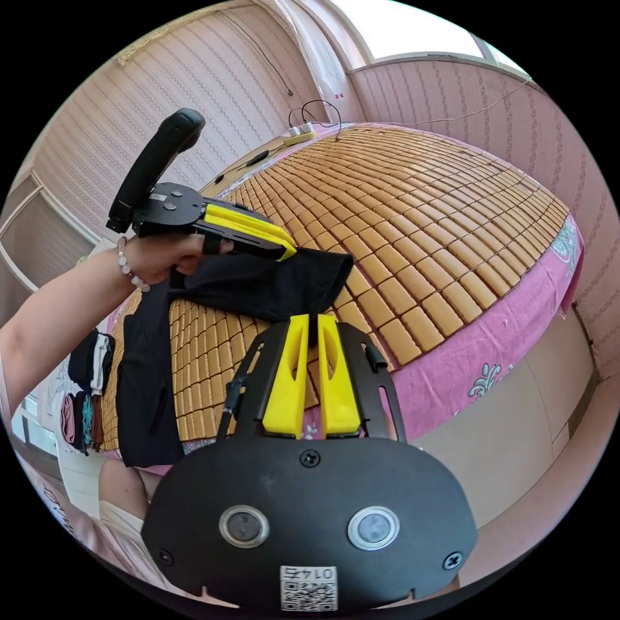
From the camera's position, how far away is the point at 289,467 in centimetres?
4.2
